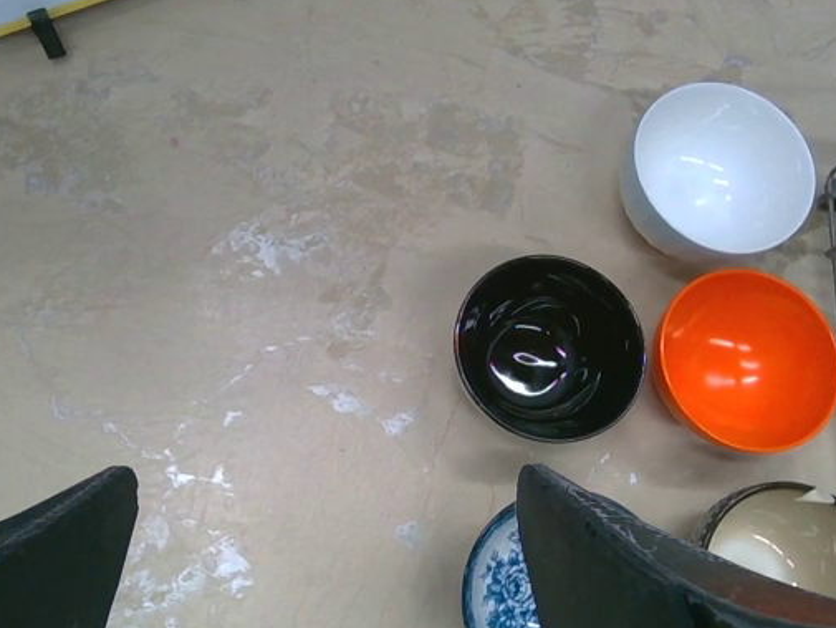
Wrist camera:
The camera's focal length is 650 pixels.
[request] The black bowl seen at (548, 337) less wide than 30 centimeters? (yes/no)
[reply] Yes
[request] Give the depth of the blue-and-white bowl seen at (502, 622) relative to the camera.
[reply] About 37.5 centimeters
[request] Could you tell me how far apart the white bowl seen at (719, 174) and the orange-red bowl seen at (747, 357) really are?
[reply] About 12.7 centimeters
